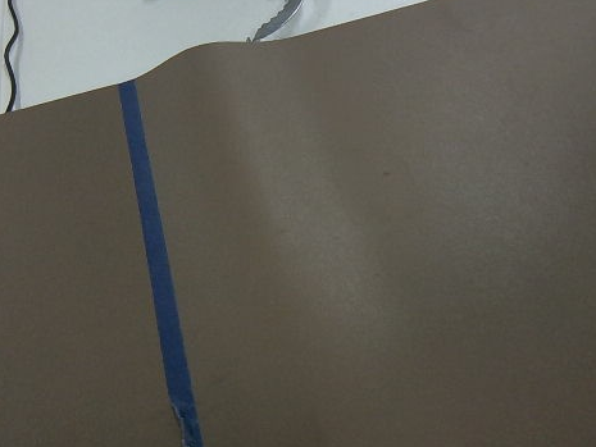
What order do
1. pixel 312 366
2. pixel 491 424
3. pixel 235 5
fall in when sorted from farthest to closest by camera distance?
1. pixel 235 5
2. pixel 312 366
3. pixel 491 424

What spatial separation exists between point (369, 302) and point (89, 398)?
127 millimetres

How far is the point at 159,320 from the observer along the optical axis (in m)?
0.274

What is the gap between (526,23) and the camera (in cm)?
34.9

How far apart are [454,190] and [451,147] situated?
2.7 centimetres

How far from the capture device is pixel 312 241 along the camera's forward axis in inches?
11.30

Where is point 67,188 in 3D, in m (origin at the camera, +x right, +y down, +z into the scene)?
(-0.122, -0.018, 0.320)

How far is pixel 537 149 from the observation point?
0.990 ft

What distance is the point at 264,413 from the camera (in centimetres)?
24.7

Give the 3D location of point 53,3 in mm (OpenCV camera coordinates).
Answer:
(-234, -211, 577)

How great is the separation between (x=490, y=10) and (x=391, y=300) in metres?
0.203

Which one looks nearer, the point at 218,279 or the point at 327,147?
the point at 218,279

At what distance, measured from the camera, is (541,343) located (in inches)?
9.80

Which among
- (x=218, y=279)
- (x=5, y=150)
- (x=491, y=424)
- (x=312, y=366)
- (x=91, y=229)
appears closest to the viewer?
(x=491, y=424)

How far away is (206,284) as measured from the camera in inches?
11.04

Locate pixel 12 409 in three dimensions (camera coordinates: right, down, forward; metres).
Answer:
(-0.122, 0.079, 0.259)

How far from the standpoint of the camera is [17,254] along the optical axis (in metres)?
0.301

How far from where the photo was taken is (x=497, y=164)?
0.981 ft

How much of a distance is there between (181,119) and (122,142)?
0.113 ft

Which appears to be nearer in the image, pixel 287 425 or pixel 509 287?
pixel 287 425

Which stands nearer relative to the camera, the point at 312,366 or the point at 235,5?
the point at 312,366

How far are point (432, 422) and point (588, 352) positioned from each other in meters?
0.073

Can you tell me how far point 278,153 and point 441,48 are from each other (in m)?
0.119
